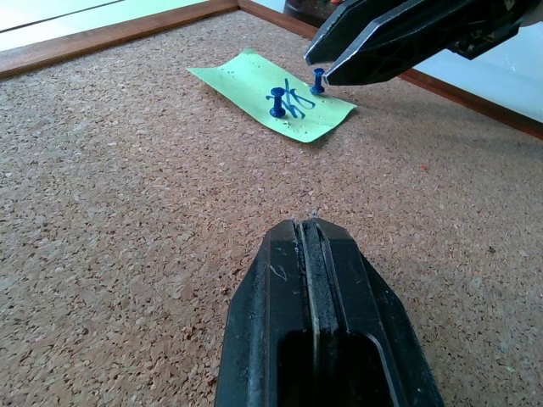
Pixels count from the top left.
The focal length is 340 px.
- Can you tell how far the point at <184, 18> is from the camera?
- 219 millimetres
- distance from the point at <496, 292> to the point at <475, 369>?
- 33 millimetres
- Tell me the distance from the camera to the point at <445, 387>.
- 91 millimetres
